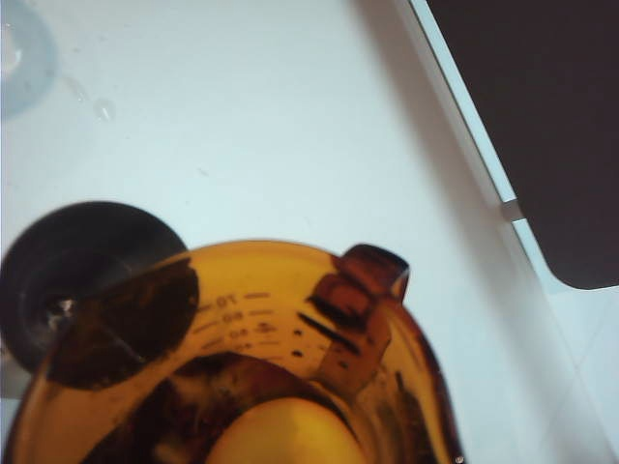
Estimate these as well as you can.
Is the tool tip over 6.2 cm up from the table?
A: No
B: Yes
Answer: B
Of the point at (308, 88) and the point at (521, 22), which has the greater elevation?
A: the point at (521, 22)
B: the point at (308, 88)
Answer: A
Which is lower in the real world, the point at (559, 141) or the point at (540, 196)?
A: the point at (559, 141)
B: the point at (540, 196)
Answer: B
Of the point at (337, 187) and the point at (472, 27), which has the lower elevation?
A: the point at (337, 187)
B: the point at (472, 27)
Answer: A
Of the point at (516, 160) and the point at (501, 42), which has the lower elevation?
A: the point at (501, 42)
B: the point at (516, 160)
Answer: B
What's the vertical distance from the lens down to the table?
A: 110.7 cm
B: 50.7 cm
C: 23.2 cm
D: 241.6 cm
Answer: C
